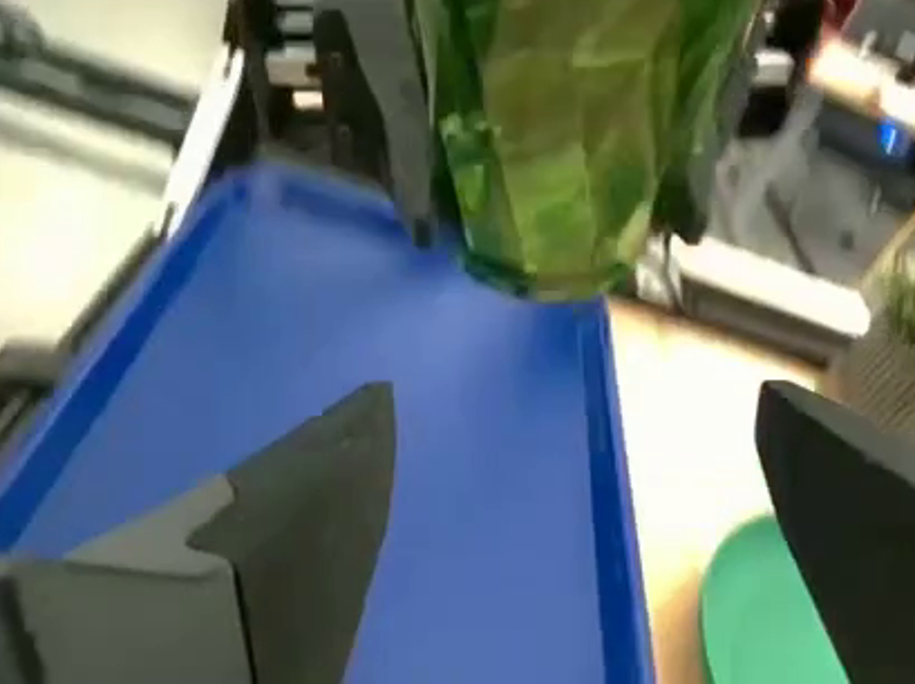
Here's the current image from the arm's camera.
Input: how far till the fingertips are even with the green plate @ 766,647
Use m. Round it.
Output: 0.24 metres
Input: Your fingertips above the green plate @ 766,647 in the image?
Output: yes
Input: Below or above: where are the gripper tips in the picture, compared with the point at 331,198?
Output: below
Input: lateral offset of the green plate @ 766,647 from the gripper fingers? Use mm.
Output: right: 151 millimetres
